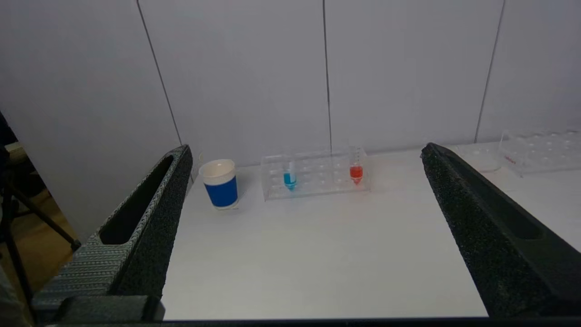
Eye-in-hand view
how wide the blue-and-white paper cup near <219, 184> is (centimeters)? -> 6.6 centimeters
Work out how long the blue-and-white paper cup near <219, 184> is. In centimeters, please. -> 10.9 centimeters
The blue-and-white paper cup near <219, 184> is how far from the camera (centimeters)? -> 60.6 centimeters
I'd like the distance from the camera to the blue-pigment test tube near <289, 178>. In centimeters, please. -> 65.2 centimeters
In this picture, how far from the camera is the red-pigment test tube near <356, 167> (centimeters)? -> 63.6 centimeters
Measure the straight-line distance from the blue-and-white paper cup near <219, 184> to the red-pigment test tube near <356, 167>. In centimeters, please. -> 29.2 centimeters
